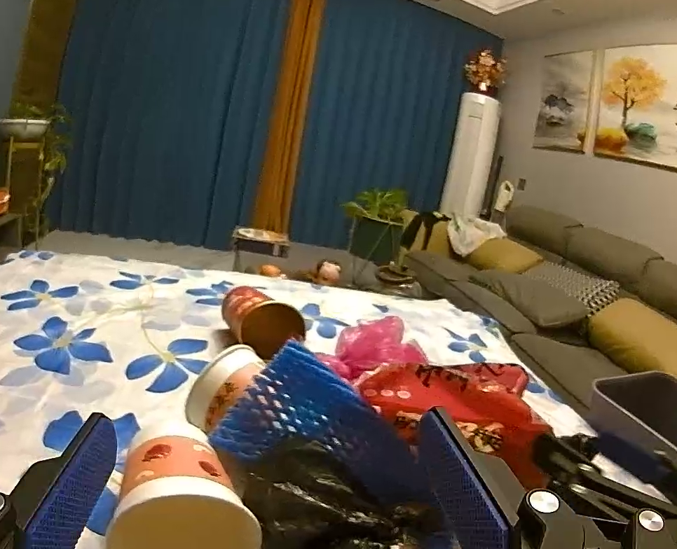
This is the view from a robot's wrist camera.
[request] Less than 670 centimetres between the lens and point (205, 259)? Return a boolean.
[reply] true
[request] Distance of point (392, 387) from the lens? Don't use digits.
[reply] twenty-five centimetres
[request] Checking: how far is point (205, 259) from point (319, 148)? Don't use digits.
[reply] one hundred twenty-four centimetres
[request] Compute the depth of point (319, 148) in camera coordinates. Don't use digits.
[reply] three hundred twenty-three centimetres
[request] Which is the more faraway one, point (479, 222) or point (314, 223)?
[reply] point (314, 223)
[request] For this image, determine the depth of point (169, 14). Don't use digits.
[reply] two hundred sixty-two centimetres
[request] Is point (219, 106) less than 100 centimetres from the camera? Return a boolean.
[reply] false
